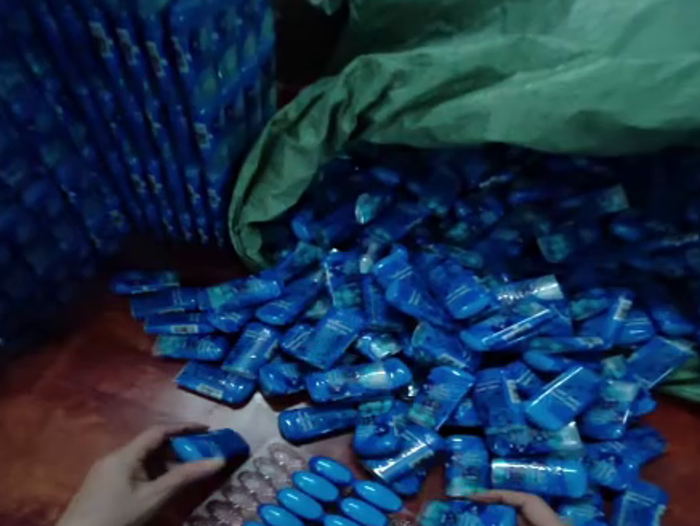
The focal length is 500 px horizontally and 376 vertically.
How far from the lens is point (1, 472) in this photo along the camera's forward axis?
1.160 feet

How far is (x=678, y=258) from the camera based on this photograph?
0.525 metres

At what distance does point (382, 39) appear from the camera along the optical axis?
27.12 inches

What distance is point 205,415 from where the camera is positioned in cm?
41.5

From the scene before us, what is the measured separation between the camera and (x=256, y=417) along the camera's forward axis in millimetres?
416

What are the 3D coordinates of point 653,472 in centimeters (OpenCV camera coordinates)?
(26.2, 23.6, 41.0)

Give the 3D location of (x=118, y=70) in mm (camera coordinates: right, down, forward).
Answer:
(-163, -169, 403)

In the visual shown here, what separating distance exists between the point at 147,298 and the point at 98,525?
0.304 m

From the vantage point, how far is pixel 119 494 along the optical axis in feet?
0.873

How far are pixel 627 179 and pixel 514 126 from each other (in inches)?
10.08

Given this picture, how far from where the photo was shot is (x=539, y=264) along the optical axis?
529 mm

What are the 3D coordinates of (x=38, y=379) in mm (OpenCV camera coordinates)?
(-296, 140, 434)

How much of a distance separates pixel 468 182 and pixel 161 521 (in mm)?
519

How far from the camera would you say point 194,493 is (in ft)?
1.156

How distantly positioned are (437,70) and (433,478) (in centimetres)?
40.5

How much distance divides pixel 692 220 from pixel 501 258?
7.07 inches

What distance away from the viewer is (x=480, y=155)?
595mm
